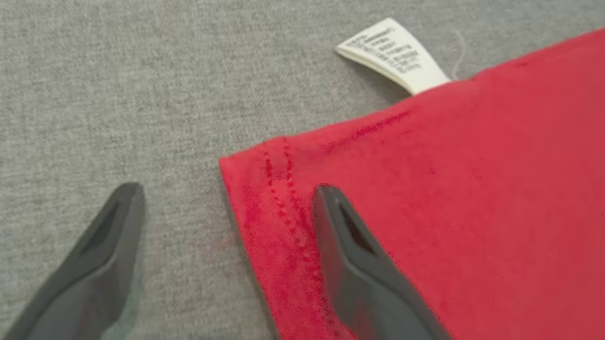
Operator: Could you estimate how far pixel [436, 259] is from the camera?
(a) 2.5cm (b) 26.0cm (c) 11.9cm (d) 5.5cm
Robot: c
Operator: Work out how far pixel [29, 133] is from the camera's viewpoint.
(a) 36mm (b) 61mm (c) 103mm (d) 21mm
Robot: c
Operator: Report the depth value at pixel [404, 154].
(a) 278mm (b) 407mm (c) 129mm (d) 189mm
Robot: c
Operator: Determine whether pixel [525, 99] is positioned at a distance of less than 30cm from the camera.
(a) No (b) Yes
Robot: b
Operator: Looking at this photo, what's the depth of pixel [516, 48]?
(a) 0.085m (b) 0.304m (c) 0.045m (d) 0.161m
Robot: d
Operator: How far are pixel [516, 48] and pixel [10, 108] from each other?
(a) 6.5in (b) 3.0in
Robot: a
